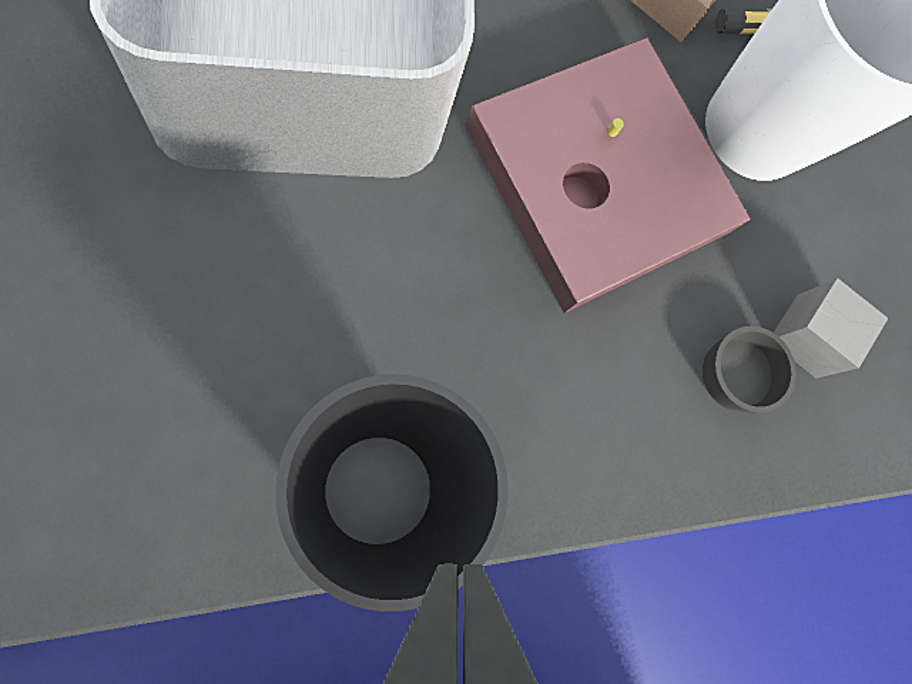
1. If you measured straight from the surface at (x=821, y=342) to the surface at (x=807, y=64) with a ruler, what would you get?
108 millimetres
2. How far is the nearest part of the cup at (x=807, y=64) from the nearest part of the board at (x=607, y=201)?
12 millimetres
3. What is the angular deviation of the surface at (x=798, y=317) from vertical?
0°
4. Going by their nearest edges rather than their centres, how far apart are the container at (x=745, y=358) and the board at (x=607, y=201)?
38 millimetres
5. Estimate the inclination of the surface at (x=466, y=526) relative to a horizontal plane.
83°
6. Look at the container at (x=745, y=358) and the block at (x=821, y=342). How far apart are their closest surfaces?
5 millimetres
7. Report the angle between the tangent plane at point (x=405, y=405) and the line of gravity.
7°
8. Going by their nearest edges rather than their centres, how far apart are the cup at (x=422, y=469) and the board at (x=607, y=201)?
80 millimetres
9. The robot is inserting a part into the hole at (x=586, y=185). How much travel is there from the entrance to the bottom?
14 millimetres
